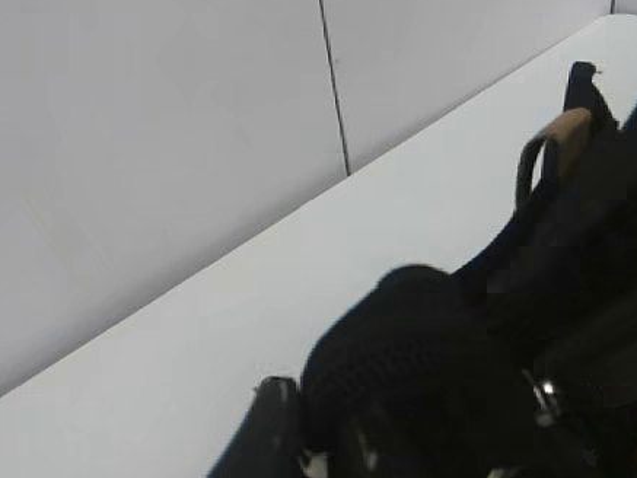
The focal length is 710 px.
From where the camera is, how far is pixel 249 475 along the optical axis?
0.284ft

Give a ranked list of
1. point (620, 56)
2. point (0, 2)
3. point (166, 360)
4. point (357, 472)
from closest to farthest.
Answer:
point (357, 472), point (0, 2), point (166, 360), point (620, 56)

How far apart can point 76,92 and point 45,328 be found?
16.5 cm

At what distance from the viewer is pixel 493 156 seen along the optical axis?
60.8 centimetres

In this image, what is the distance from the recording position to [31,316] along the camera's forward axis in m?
0.48

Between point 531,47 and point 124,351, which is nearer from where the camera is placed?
point 124,351

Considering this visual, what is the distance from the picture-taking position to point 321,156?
0.61 m

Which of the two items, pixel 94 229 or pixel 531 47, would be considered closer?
pixel 94 229

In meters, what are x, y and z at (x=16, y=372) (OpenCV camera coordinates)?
(-0.207, 0.092, 0.489)

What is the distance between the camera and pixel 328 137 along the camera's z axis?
0.61 m

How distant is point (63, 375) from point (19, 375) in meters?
0.04

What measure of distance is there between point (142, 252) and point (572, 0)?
0.54 m

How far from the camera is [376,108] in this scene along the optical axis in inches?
24.99

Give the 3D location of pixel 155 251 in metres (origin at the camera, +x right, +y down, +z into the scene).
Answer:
(-0.122, 0.009, 0.531)

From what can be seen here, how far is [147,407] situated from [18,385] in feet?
0.39

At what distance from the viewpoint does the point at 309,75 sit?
0.57 m

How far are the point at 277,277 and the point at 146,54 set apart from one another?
0.18 meters

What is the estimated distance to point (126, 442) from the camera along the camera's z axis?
0.42 meters

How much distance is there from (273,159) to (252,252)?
0.264 feet

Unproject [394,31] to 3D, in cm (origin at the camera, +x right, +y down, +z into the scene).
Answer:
(6.4, -17.6, 61.3)

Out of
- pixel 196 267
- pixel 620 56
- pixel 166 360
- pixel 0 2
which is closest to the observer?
pixel 0 2

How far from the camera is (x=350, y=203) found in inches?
23.02

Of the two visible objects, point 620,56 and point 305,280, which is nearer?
point 305,280
